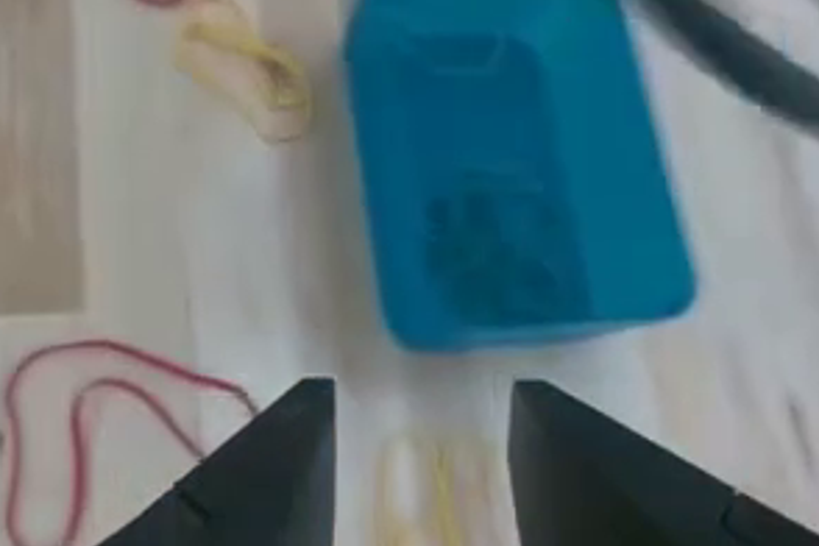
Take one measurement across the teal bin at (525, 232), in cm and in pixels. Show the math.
Actual span ≈ 13.5 cm
Edges: (359, 154), (648, 108)
Apparent span = √((648 - 359)² + (154 - 108)²) = 293 px
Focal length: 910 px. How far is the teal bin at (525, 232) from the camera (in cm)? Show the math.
Depth = focal length · actual span / apparent span = 910 · 13.5 / 293 = 41.9 cm
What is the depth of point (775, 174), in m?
0.509
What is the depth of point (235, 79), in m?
0.429
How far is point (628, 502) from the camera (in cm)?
7.4
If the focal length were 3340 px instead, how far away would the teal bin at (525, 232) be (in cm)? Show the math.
Depth = focal length · actual span / apparent span = 3340 · 13.5 / 293 = 153.9 cm
